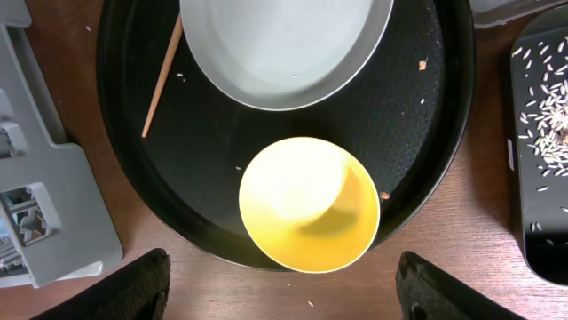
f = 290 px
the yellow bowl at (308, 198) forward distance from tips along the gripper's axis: 17.2 centimeters
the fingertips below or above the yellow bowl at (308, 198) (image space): Below
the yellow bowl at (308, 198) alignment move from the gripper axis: Right by 2.5 centimeters and down by 8.3 centimeters
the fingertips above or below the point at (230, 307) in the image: Above
